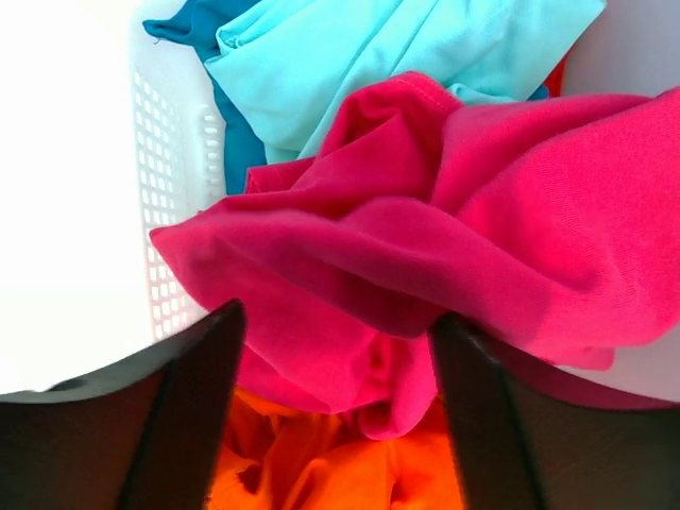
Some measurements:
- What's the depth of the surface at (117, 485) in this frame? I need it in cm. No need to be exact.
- 8 centimetres
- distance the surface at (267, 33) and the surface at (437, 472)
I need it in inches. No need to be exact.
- 11 inches
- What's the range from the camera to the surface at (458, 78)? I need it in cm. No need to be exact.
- 21 centimetres
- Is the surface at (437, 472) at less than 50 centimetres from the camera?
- Yep
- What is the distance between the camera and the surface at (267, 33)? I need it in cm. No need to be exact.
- 21 centimetres
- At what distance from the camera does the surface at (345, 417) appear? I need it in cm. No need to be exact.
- 27 centimetres
